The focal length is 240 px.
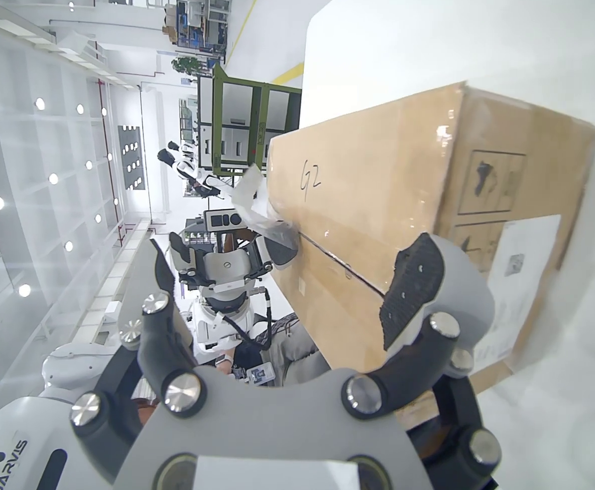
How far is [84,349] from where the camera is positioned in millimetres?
486

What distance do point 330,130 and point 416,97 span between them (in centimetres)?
9.0

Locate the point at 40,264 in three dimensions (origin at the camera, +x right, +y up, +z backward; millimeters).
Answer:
(-4633, -367, -3846)

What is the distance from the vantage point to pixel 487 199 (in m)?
0.126

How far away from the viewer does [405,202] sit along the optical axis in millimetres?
135

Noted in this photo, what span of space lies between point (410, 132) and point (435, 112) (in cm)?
1.6

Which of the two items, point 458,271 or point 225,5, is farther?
point 225,5

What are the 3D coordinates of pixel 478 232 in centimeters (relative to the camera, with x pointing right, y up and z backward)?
(10.0, 0.7, -13.2)

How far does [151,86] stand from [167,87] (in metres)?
0.376

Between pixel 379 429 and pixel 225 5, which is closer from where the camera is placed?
pixel 379 429

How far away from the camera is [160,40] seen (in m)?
4.715

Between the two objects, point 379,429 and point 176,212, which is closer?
point 379,429

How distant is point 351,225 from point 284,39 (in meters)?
2.943

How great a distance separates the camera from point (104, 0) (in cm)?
416.2

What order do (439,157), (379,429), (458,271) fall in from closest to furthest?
(379,429) < (458,271) < (439,157)

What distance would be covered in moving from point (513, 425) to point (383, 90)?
0.443 metres

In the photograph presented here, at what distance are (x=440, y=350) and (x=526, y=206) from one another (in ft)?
0.441

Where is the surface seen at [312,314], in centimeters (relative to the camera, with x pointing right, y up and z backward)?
(1.4, -8.0, -27.9)

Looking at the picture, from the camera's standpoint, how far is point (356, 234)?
183 millimetres

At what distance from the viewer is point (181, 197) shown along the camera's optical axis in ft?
18.968

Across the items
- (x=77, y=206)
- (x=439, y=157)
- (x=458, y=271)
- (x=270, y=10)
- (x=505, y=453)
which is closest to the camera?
(x=458, y=271)

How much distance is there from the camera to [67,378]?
44.0cm

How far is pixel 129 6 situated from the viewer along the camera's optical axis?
426.2 centimetres
